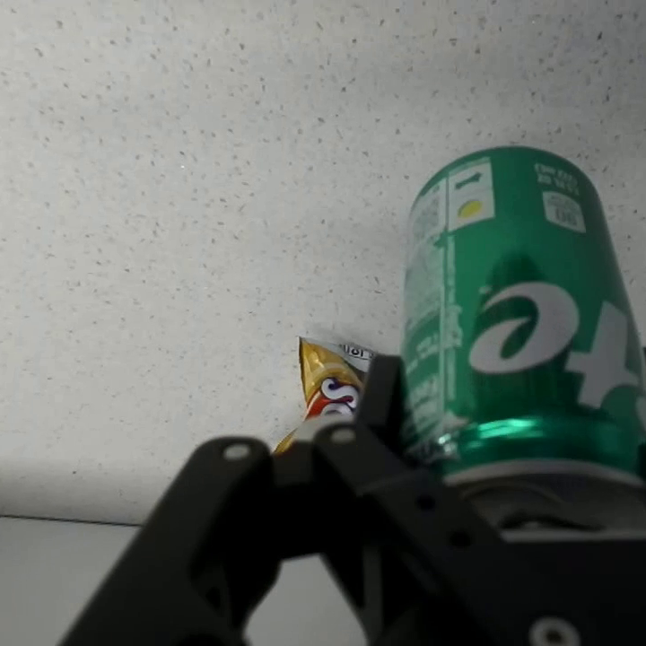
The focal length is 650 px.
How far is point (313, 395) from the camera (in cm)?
38.5
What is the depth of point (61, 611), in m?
0.528
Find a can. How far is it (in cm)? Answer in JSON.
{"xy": [530, 409], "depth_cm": 12.4}
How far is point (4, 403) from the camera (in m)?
0.497
